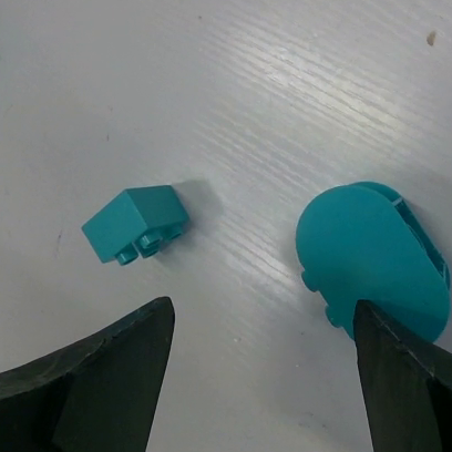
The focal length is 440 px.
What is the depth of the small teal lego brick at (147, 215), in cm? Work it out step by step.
True size ≈ 4.3 cm
Endpoints: (95, 251), (177, 196)
Size in pixels = √((177 − 95)² + (251 − 196)²) = 99 px
Distance = focal length × true size ÷ size in pixels = 440 × 4.3 ÷ 99 = 19.1 cm
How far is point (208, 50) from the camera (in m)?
0.184
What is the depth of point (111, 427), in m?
0.096
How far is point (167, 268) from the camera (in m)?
0.215
